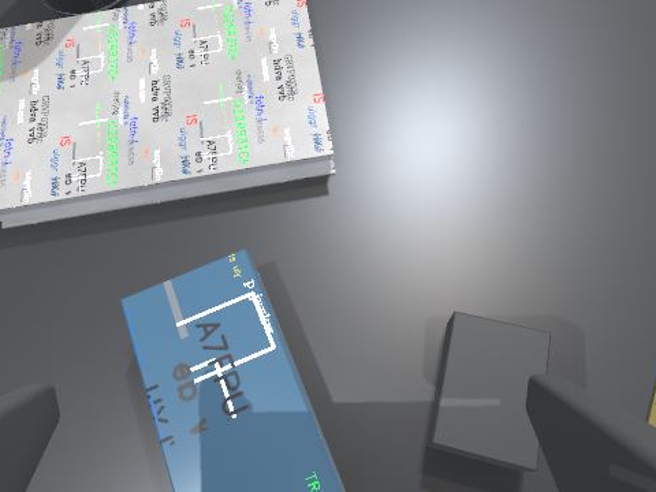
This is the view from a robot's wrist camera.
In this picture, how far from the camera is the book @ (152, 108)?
27.3 cm

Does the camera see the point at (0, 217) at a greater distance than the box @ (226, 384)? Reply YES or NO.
YES

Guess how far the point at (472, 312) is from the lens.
24.2 cm

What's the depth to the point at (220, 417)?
19.7 cm

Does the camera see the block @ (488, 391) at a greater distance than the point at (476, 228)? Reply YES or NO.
NO

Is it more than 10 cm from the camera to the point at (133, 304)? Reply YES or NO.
YES

